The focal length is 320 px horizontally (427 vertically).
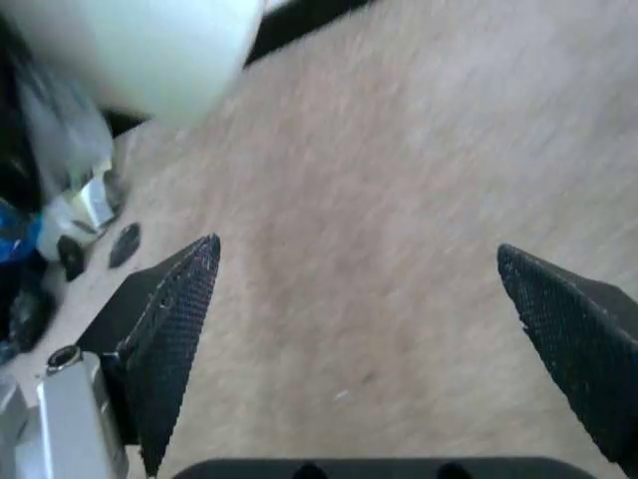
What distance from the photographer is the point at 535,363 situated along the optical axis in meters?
0.211

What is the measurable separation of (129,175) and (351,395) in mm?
576

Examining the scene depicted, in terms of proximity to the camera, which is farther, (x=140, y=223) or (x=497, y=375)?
(x=140, y=223)

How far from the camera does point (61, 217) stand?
542 millimetres

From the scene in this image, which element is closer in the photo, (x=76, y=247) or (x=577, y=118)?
(x=577, y=118)

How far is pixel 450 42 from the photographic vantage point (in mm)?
391

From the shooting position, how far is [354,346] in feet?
0.889

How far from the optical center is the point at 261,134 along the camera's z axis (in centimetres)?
49.1

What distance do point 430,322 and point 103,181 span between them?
1.869 ft

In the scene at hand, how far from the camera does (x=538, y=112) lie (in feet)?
0.967

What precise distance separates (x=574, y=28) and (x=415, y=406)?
324 millimetres

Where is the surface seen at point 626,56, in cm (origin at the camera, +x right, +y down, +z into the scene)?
(27.5, -12.2, 28.1)

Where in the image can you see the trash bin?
(140, 51)

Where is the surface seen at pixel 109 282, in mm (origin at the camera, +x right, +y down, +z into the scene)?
(-320, 48, 502)

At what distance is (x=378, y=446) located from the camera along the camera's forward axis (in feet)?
0.752

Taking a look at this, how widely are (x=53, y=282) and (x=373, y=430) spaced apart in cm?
61.2

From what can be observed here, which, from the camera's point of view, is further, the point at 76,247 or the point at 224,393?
the point at 76,247

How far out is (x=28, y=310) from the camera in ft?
1.657
